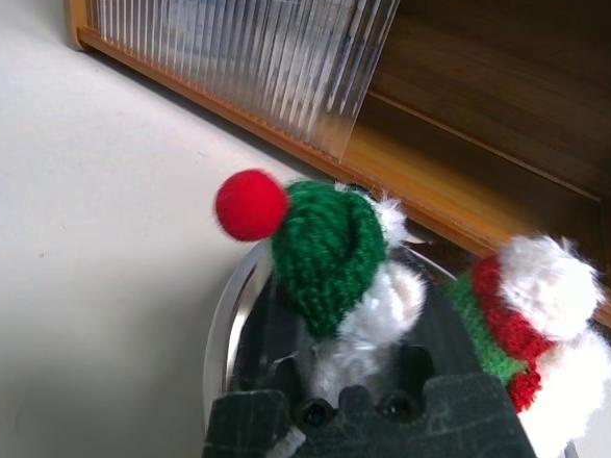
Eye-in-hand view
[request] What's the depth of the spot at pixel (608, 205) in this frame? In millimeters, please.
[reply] 351 mm
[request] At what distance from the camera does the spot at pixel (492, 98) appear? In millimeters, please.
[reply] 368 mm
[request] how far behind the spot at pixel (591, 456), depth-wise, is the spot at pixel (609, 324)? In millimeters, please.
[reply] 68 mm
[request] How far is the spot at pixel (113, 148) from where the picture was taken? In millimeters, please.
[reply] 233 mm
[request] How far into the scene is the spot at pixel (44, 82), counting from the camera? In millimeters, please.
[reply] 261 mm
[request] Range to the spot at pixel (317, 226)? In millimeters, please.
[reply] 76 mm
